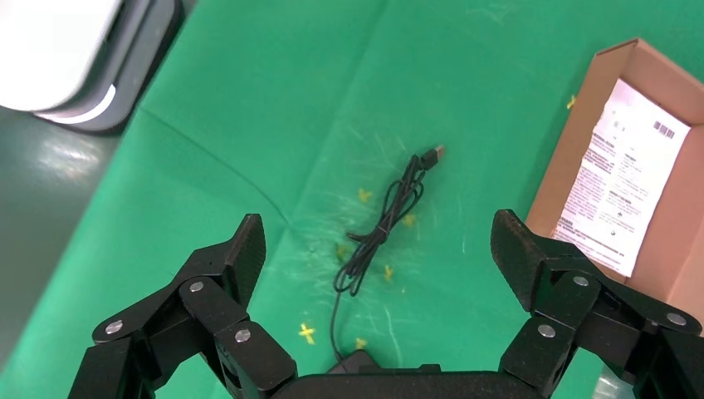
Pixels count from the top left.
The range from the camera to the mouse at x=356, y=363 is 37.0 cm.
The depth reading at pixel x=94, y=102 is 31.3 cm.
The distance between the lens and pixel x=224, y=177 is 33.7 cm.
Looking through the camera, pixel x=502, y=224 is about 14.1 cm away.
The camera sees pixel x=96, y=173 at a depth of 32.2 cm.
